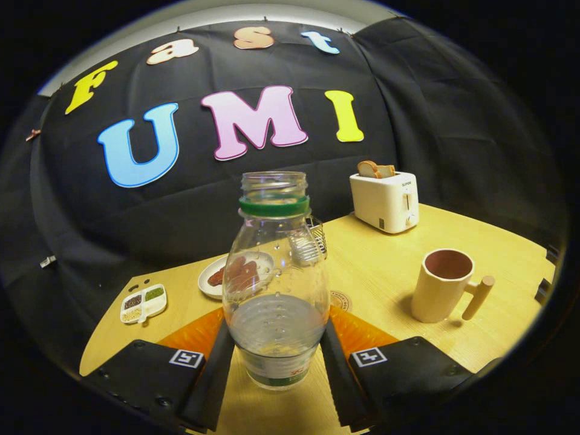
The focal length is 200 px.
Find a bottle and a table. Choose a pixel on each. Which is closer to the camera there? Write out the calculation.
Bottle: at (275, 283), depth ≈ 9.1 cm
Table: at (390, 266), depth ≈ 36.7 cm
Depths: 9.1 < 36.7
Closer to the camera: bottle
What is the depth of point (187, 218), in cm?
60.9
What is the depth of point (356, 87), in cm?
73.9
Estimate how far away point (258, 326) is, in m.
0.09
